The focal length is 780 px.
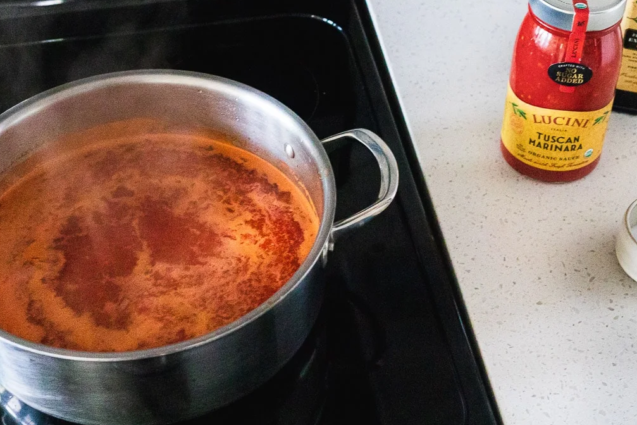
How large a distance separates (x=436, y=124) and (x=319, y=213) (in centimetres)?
26

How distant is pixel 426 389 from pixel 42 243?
1.45ft

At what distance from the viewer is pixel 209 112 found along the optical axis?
90cm

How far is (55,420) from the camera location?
0.70 meters

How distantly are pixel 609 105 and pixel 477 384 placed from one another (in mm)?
323

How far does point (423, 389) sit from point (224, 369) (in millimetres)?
185

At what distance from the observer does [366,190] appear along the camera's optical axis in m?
0.88

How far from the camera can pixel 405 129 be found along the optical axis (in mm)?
946

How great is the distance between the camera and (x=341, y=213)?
851 mm

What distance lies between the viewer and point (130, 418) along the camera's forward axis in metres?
0.65

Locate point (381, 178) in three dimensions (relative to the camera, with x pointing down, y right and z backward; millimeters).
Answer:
(-38, 68, -852)

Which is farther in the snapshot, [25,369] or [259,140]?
[259,140]

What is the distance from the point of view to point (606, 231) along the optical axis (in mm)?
815

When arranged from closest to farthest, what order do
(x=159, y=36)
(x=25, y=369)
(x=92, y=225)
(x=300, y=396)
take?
(x=25, y=369), (x=300, y=396), (x=92, y=225), (x=159, y=36)

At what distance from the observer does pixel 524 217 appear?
2.74ft

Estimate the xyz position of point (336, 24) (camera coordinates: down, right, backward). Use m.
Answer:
(-0.26, 0.02, -1.08)

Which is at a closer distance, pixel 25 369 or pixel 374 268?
pixel 25 369

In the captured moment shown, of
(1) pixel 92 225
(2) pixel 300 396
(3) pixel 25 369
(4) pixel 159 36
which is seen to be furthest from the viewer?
(4) pixel 159 36

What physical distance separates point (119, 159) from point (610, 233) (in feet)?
1.86

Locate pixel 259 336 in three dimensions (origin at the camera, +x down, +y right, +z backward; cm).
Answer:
(10, -5, -63)

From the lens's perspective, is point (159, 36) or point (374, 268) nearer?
point (374, 268)

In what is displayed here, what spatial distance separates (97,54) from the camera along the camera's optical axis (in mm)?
1056

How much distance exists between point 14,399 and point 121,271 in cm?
16
